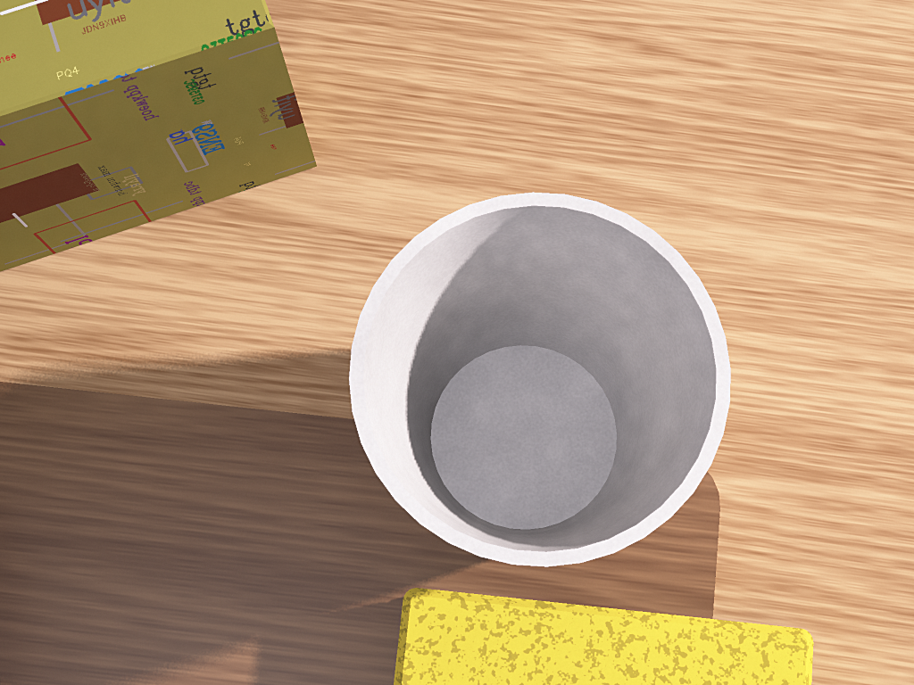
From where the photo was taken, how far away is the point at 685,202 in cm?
40.0

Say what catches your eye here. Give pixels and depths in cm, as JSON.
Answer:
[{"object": "cup", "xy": [540, 379], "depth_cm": 38.5}]

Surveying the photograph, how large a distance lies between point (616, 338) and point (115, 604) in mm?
151

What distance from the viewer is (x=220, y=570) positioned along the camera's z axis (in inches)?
14.89

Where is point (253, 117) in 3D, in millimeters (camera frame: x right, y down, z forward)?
(-51, -57, 355)

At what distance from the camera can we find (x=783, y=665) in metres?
0.341

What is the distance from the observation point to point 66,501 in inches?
15.06

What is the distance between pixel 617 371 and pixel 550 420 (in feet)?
0.086

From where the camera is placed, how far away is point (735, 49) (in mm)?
410

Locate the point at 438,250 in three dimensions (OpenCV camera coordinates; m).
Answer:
(-0.004, -0.020, 0.310)

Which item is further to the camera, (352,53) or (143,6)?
(352,53)

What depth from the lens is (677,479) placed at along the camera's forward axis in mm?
298

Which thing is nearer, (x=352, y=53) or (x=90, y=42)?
(x=90, y=42)

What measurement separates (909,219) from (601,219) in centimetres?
13.4

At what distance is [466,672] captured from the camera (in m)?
0.341

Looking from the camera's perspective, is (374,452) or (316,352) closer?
(374,452)

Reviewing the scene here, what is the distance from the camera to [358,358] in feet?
0.979

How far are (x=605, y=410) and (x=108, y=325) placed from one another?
0.458 feet
